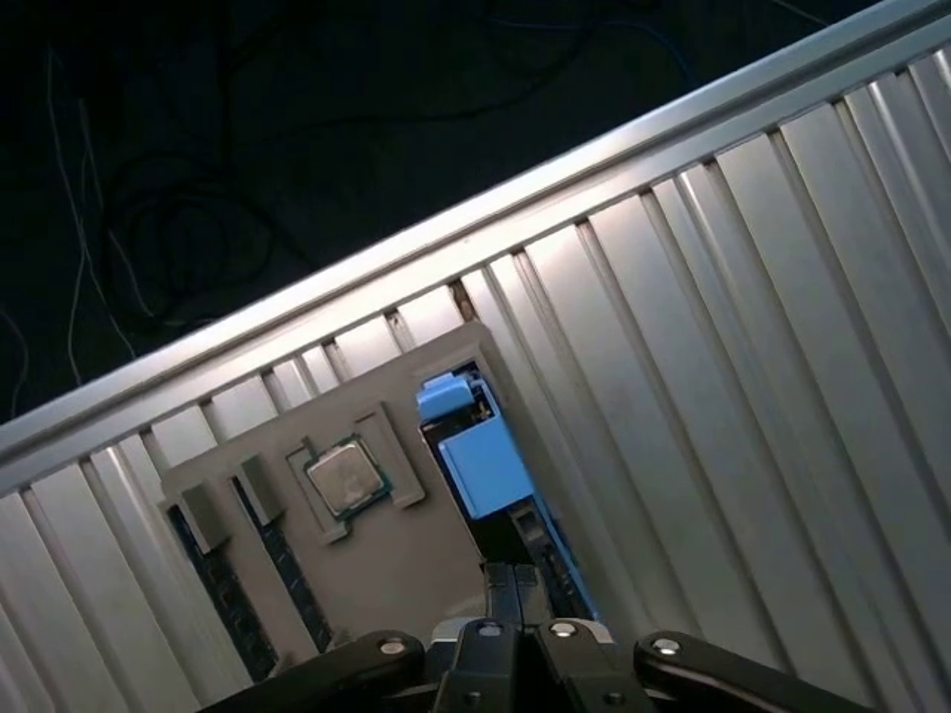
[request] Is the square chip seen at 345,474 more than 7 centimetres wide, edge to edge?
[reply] Nope
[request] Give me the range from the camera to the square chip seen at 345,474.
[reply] 0.318 metres
